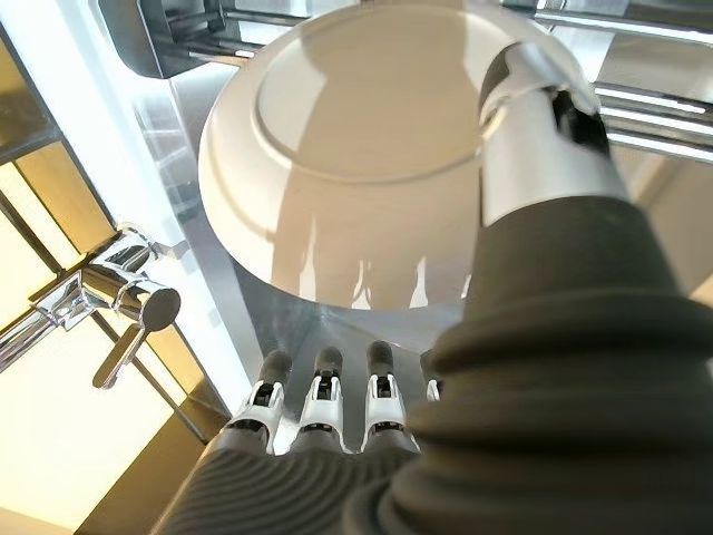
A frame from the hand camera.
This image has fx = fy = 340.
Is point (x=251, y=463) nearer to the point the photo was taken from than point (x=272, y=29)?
Yes

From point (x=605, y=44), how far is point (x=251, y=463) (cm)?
Close to 25.5 cm.

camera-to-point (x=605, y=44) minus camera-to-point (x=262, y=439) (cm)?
It's 10.1 cm farther away.

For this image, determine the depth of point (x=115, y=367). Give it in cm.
25.9 cm, roughly.

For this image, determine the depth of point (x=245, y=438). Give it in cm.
Looks like 8.0 cm.

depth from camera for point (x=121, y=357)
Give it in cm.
The depth is 25.8 cm.

